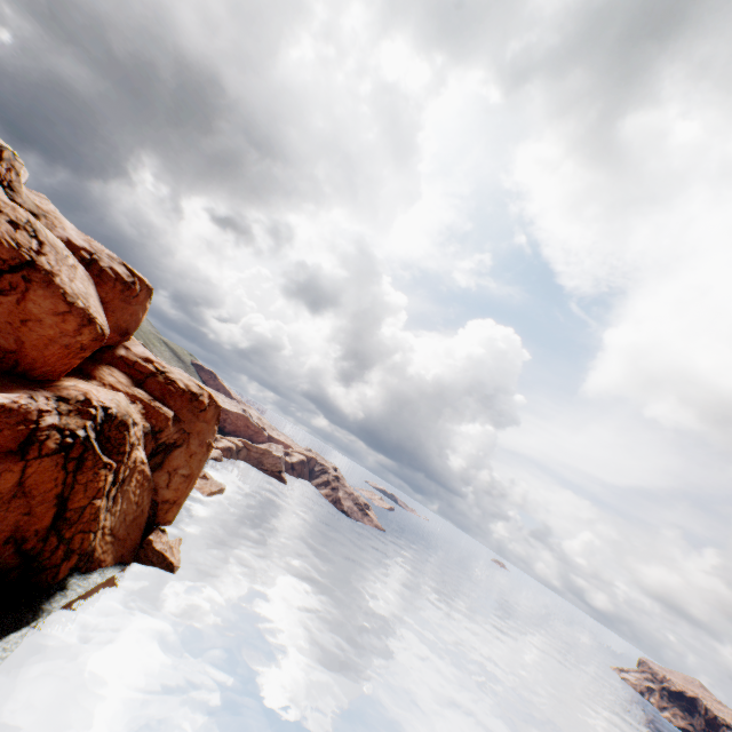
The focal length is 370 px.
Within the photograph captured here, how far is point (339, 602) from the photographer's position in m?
64.2

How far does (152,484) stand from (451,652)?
6599 cm

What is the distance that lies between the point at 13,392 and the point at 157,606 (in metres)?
25.4

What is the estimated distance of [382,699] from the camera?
1791 inches

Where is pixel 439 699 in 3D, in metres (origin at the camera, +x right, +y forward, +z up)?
(10.76, 53.38, -48.62)

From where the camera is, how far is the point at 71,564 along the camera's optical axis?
3309 cm

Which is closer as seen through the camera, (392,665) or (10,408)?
(10,408)

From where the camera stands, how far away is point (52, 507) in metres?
30.3

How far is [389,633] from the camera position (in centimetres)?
6438

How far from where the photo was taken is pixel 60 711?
79.2 feet

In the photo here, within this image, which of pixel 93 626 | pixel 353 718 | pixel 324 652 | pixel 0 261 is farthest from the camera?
pixel 324 652

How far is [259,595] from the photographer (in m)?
51.2

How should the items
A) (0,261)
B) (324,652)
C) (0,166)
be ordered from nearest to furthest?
(0,261)
(0,166)
(324,652)

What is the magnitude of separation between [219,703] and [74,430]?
87.3ft

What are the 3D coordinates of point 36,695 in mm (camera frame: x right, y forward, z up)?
(-21821, 24203, -21821)

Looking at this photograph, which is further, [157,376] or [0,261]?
[157,376]

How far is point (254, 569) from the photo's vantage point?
189 feet

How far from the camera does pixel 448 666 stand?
65750mm

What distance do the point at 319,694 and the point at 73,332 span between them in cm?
4526

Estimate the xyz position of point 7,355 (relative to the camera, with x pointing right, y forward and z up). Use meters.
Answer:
(-30.74, 31.38, 0.93)

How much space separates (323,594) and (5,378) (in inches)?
2181

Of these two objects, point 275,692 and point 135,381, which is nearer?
point 275,692

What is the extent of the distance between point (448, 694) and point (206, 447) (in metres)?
53.6
